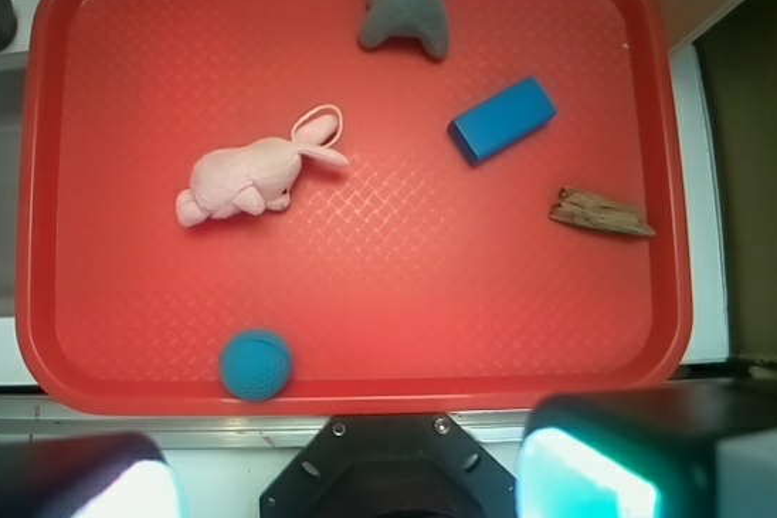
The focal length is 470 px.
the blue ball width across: 0.04 m
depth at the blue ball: 0.26 m
